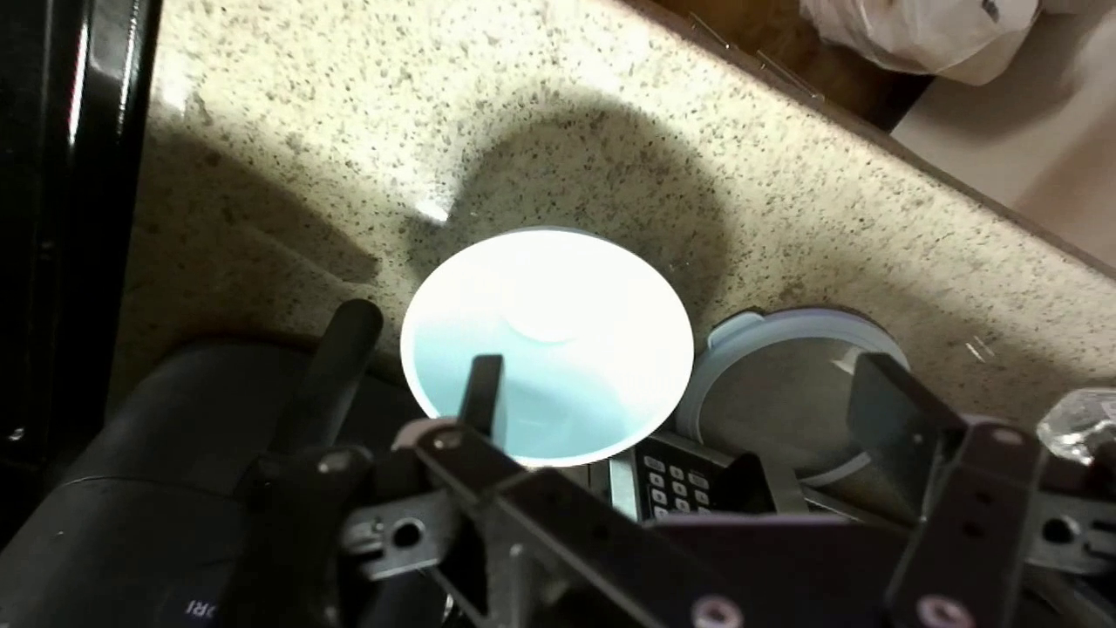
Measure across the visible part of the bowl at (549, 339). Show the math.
Physical span ~ 18.0 cm
Edges: (426, 280), (673, 408)
Span in the image = sqrt((673 - 426)**2 + (408 - 280)**2) = 278 px
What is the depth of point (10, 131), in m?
0.35
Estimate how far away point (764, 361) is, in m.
0.49
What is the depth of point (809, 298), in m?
0.47
